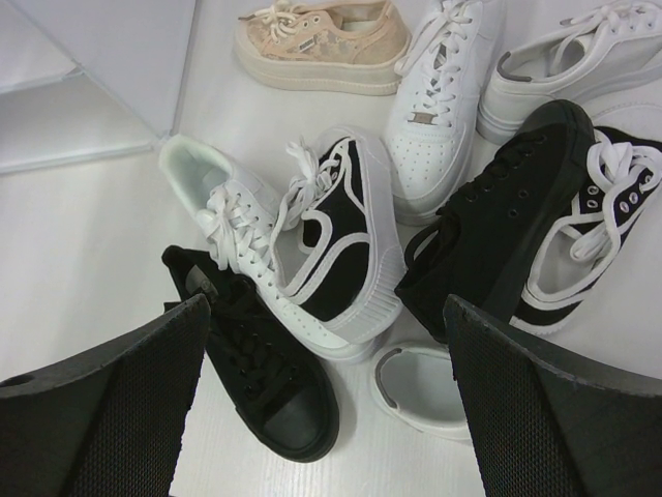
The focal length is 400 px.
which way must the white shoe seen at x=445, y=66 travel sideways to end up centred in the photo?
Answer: Left.
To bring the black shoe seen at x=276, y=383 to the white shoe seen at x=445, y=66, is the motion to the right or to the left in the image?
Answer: Right.
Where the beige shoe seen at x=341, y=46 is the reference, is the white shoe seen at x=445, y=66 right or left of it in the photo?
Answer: Right.
